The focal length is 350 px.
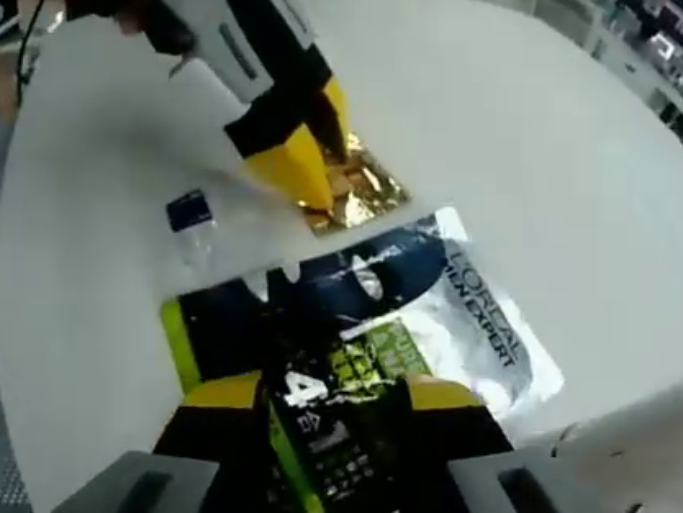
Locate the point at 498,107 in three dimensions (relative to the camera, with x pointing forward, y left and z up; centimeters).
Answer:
(29.4, -15.7, 14.3)

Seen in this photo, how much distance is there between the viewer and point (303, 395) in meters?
0.128

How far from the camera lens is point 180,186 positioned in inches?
6.76

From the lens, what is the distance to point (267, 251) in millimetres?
162

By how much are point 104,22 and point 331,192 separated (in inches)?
15.04

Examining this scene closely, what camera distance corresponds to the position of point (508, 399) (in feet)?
0.454

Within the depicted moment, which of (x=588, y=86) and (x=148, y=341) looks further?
(x=588, y=86)

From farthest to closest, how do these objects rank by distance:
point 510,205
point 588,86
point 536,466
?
1. point 588,86
2. point 510,205
3. point 536,466

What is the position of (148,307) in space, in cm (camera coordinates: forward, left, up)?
(13.5, 8.4, -2.4)

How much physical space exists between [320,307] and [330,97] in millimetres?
105

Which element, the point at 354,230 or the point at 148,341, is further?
the point at 354,230

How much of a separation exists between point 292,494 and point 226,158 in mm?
174

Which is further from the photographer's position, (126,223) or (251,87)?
(126,223)

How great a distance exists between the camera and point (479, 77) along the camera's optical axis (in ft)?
1.071

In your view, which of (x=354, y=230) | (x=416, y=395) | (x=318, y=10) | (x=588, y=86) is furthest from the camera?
(x=588, y=86)

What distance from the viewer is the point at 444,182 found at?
21.4 centimetres

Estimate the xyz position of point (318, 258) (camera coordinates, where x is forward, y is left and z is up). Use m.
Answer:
(0.164, 0.011, -0.001)

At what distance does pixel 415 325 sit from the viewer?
151 millimetres

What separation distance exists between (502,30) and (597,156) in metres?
0.365

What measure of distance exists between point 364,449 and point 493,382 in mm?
66

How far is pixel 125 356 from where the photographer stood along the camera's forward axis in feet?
0.397

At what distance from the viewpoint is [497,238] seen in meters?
0.197
